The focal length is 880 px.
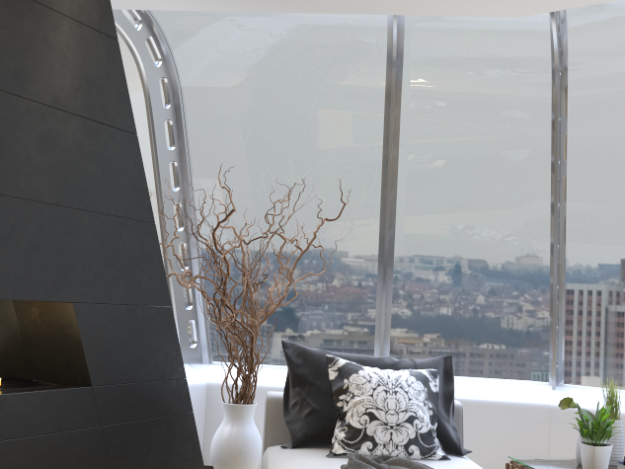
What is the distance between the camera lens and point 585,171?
6003 millimetres

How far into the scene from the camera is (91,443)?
4.26m

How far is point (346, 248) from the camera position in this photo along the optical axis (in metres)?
6.44

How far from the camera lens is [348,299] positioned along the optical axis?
257 inches

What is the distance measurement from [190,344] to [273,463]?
7.94 feet

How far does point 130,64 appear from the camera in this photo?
5960mm

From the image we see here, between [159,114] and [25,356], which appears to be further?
[159,114]

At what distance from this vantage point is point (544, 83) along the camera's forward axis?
236 inches

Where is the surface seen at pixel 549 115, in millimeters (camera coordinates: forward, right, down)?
(6054, 1656, -835)

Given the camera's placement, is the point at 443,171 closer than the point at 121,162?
No

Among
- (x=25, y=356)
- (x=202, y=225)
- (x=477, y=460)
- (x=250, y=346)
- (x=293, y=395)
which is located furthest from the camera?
(x=202, y=225)

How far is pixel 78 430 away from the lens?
165 inches

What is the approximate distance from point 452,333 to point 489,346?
29cm

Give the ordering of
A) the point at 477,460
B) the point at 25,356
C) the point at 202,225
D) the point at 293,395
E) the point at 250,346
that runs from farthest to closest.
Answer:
the point at 202,225 > the point at 477,460 > the point at 250,346 > the point at 293,395 > the point at 25,356

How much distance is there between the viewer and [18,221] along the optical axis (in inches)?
150

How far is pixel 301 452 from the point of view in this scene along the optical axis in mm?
4514

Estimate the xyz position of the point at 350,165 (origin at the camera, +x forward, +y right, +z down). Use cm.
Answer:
(631, 27, -50)

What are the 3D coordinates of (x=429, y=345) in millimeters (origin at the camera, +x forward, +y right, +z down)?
(6511, 871, 826)

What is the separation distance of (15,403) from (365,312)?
318cm

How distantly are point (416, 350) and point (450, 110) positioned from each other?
1.80 m

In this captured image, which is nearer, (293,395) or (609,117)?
(293,395)

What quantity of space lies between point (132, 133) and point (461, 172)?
8.57 ft

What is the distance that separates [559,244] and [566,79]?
1.16 metres
